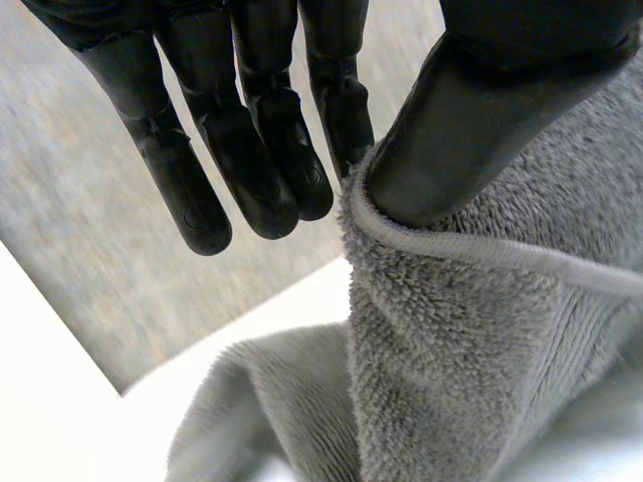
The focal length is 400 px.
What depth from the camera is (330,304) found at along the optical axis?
0.59 m

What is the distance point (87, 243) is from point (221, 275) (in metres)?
0.22

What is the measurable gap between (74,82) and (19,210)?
0.714 feet

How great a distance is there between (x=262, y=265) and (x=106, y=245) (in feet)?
0.85

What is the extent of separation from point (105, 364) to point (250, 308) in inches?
10.26

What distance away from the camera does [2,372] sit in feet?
1.64

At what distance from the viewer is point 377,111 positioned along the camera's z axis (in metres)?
0.71

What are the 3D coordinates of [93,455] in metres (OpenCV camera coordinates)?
(-0.304, 0.282, 0.520)

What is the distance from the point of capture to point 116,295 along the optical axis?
26.03 inches

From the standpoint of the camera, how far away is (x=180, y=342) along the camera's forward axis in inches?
27.32

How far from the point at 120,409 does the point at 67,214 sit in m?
0.32

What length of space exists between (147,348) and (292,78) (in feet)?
1.74

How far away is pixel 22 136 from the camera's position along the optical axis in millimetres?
600

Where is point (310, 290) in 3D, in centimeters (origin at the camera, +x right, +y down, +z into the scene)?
(-2.0, 7.8, 66.7)

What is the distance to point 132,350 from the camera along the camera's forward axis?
0.68m

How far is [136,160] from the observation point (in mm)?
638

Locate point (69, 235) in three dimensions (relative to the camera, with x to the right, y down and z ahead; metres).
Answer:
(-0.409, -0.014, 0.633)

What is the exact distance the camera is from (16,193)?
609mm
